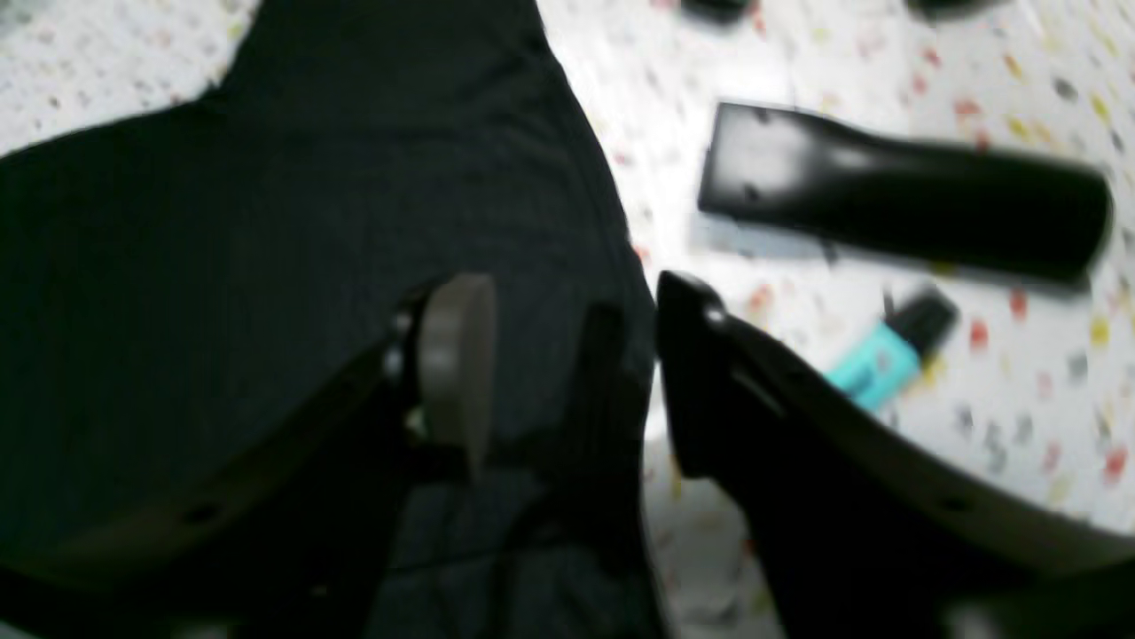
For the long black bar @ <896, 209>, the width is 2 inches.
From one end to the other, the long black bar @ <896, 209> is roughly 7 inches.
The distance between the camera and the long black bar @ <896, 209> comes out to 9 inches.
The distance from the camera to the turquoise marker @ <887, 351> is 9 inches.
